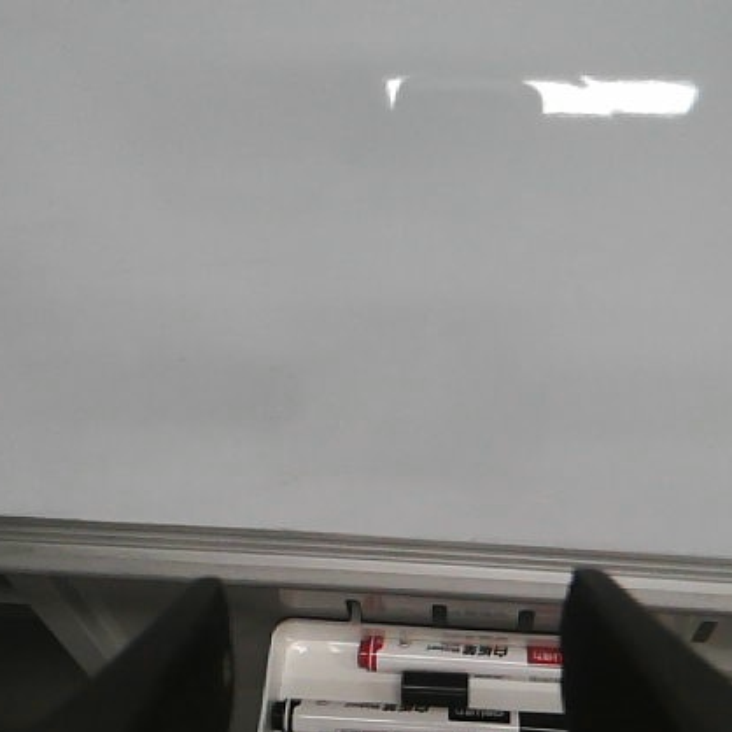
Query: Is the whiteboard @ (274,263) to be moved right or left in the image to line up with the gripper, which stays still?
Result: right
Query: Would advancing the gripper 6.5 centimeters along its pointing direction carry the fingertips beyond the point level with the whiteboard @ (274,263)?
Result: No
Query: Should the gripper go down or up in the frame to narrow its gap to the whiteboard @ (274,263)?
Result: up
